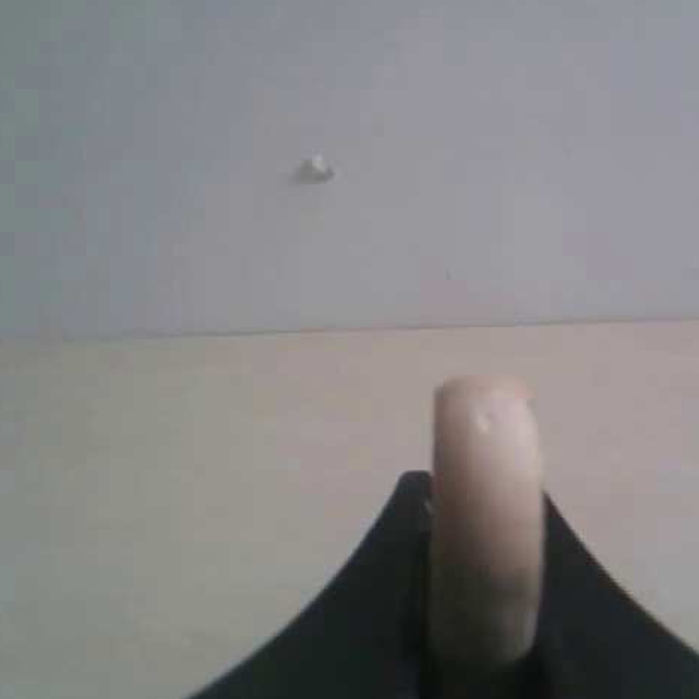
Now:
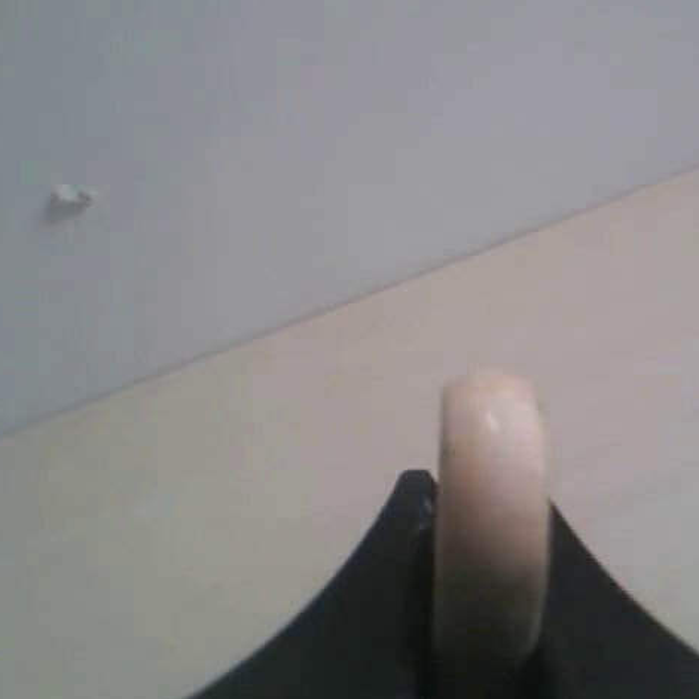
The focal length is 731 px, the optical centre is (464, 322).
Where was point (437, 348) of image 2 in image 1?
[561, 382]
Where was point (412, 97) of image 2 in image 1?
[609, 174]
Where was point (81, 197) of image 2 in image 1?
[327, 170]
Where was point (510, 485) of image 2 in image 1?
moved
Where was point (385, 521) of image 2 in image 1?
on the gripper
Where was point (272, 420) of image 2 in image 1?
[410, 392]
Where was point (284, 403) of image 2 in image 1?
[423, 383]
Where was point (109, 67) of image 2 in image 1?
[391, 84]
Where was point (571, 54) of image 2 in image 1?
out of view
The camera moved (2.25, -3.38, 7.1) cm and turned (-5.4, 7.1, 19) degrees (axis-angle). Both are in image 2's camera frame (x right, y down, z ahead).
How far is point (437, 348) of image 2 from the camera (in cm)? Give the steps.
Match in image 1: (561, 382)
Lens distortion: small
With the camera's turn undone = (561, 382) rotated by (5.4, -7.1, -19) degrees = (474, 294)
Disparity in y = 294 - 348 = -54 px
Pixels from centre = 294 - 322 = -28 px
Depth = (focal length × move down - pixels from centre × move ahead) / disparity = (731 × (-3.38) - (-28) × 7.1) / (-54) = (-2470.78 - (-198.8)) / (-54) = -2271.98 / (-54) = 42.1 cm
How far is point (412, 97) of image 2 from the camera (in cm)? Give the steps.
Match in image 1: (609, 174)
Lens distortion: small
With the camera's turn undone = (609, 174) rotated by (5.4, -7.1, -19) degrees = (453, 79)
Disparity in x = 453 - 412 = 41 px
Pixels from centre = 453 - 464 = -11 px
Depth = (focal length × move right - pixels from centre × move ahead) / disparity = (731 × 2.25 - (-11) × 7.1) / 41 = (1644.75 - (-78.1)) / 41 = 1722.85 / 41 = 42.0 cm
